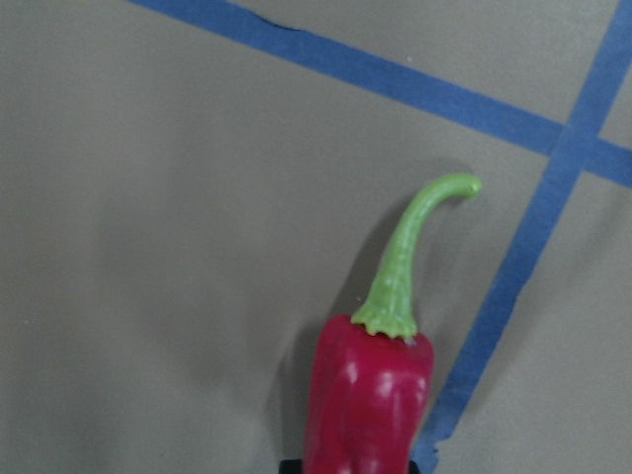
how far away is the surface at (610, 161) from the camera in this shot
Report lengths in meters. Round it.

0.13 m

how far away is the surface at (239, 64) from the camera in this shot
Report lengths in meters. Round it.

0.14 m

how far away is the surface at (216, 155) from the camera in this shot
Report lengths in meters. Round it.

0.15 m

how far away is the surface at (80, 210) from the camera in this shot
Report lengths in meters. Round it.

0.15 m

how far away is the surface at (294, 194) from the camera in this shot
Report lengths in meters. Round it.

0.15 m

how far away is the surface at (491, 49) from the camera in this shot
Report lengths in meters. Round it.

0.13 m

